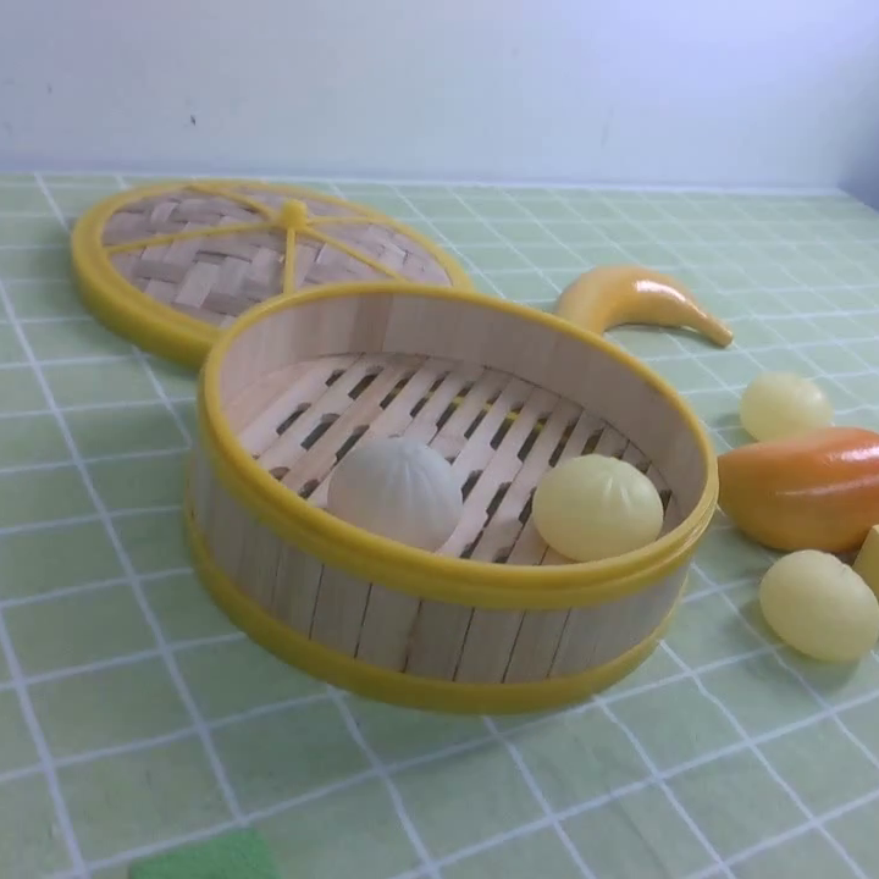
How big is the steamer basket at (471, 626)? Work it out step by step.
True span: about 19.7 cm
Opposite edges: (192, 459), (698, 540)
Span in pixels = sqrt((698 - 192)^2 + (540 - 459)^2) = 512 px
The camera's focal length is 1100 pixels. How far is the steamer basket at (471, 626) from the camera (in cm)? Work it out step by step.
Distance from the camera = focal length * true span / span in pixels = 1100 * 19.7 / 512 = 42.3 cm
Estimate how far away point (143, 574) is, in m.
0.422
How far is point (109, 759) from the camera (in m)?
0.351
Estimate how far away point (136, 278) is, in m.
0.562
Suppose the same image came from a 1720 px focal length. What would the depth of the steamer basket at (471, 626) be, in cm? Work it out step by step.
Distance from the camera = focal length * true span / span in pixels = 1720 * 19.7 / 512 = 66.2 cm
